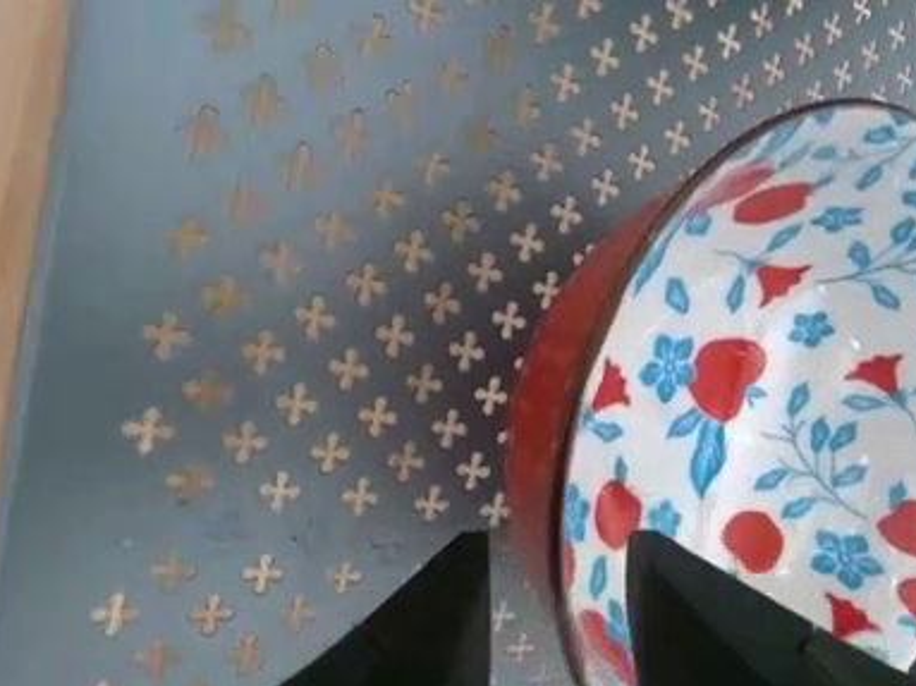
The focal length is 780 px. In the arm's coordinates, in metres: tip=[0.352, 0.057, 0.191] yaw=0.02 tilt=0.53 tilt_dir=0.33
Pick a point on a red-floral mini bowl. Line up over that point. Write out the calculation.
Red-floral mini bowl: at (800, 407)
Spot straight below the gripper: (414, 488)
Gap right in the picture ≈ 0.090 m
Gap up in the picture ≈ 0.011 m
Picture right, in the arm's axes = (cos(yaw), sin(yaw)) = (cos(0.02), sin(0.02)) = (1.000, 0.020)
Picture up, in the arm's axes = (-sin(yaw), cos(yaw)) = (-0.020, 1.000)
Move = gap right × picture right + gap up × picture up = 0.090 × (1.000, 0.020) + 0.011 × (-0.020, 1.000) = (0.090, 0.013) m
Target = tip + move = (0.352, 0.057) + (0.090, 0.013) = (0.442, 0.070) m
Distance to move = √(0.090² + 0.013²) = 0.091 m
Lined up before the move (within 0.02 m)? 0.091 ≥ 0.02, so no
